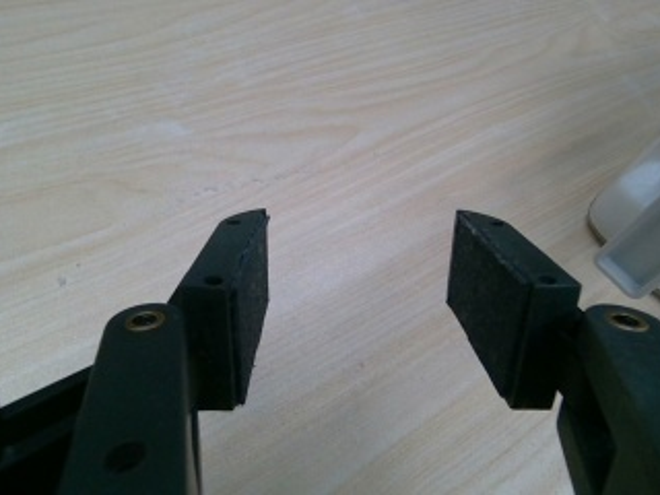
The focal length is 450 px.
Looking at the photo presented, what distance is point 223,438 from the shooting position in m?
0.137

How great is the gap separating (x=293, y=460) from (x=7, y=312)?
0.352 feet

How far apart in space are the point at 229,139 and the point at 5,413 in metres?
0.168

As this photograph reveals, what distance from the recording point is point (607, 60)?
0.326 meters

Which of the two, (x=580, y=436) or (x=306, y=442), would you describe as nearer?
(x=580, y=436)

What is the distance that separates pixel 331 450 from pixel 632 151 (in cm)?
24.7

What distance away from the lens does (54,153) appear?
192 mm

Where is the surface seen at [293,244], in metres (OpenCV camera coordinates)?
(-0.015, -0.001, 0.184)

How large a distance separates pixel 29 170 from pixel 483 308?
0.187 meters

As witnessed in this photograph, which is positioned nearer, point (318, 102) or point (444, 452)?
point (444, 452)

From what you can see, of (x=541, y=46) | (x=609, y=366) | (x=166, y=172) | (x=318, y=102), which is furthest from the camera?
(x=541, y=46)

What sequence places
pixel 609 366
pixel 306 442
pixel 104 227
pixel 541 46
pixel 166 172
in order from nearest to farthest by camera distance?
1. pixel 609 366
2. pixel 306 442
3. pixel 104 227
4. pixel 166 172
5. pixel 541 46

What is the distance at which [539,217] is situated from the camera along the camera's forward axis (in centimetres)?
21.7

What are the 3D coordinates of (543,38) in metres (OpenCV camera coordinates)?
(0.159, -0.156, 0.330)

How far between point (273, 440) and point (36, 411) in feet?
0.280

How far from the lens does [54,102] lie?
0.211 m

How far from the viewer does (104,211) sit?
17.9cm

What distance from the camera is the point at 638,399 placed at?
2.21 inches

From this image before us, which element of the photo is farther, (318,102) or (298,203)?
(318,102)

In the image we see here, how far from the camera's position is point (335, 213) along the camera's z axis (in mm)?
197

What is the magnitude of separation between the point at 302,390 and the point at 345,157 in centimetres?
11.7

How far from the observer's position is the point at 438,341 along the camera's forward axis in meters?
0.169

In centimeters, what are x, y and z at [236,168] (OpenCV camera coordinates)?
(-4.3, -3.6, 20.4)
